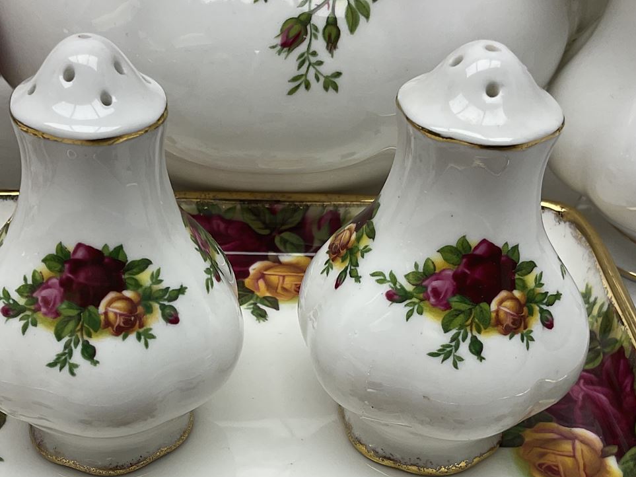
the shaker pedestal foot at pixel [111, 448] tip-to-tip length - 2.7 cm
